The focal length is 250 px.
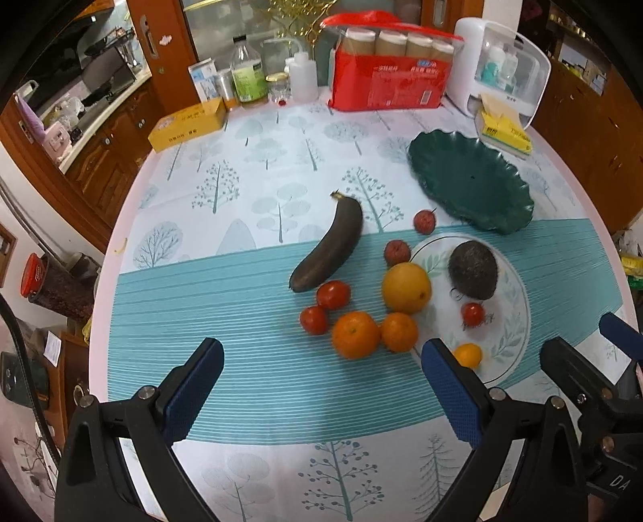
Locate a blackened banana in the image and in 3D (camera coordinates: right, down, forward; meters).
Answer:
[328, 244], at (0.009, -0.030, 0.261)

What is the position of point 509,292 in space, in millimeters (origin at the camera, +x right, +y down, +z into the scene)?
(250, 26, 256)

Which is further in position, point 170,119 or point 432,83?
point 170,119

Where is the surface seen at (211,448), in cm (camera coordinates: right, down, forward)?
(-11.6, 18.8, 19.6)

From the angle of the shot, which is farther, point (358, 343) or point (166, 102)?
point (166, 102)

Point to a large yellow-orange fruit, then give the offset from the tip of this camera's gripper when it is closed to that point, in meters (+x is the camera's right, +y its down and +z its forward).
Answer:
(406, 287), offset (0.082, -0.020, 0.094)

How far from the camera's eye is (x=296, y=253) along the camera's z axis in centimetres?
29.4

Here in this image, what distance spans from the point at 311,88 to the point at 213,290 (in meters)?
0.484

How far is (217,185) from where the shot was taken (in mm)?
359

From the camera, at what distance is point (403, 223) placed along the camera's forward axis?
1.009ft

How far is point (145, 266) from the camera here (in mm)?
300

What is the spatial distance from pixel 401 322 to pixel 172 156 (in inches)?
20.84

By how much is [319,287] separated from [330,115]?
393 millimetres

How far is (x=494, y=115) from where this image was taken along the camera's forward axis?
0.355 m

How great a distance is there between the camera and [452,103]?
0.486 meters

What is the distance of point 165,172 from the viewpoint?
39.4 cm

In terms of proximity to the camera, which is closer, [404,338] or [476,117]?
[404,338]

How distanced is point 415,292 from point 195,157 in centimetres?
45.6

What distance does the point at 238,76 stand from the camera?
396 millimetres
